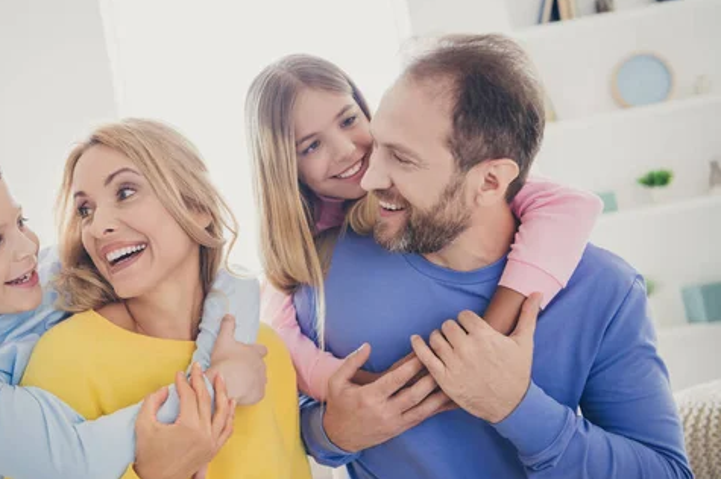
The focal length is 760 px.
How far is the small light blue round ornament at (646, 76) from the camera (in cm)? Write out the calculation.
Endpoints: (611, 80), (673, 80)
Real size: about 33.2 cm
Size in pixels = 673 - 611 = 62 px
Distance = focal length * real size / size in pixels = 760 * 33.2 / 62 = 407.0 cm
